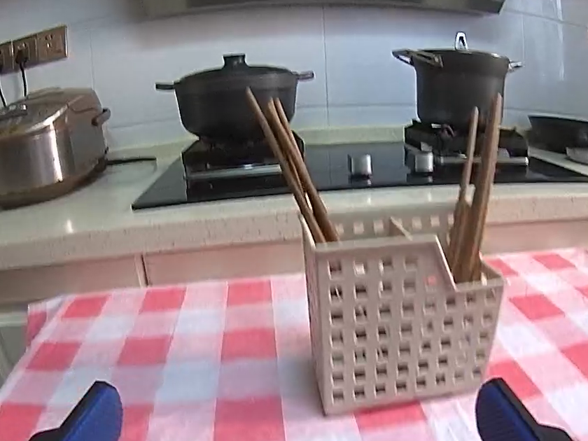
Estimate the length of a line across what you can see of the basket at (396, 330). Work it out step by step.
Physical size: about 15.4 cm
Edge pixels: (398, 211), (415, 398)
Apparent size = sqrt((415 - 398)^2 + (398 - 211)^2) = 188 px
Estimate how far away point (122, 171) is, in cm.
91.3
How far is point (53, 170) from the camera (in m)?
0.708
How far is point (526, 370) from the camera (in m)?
0.357
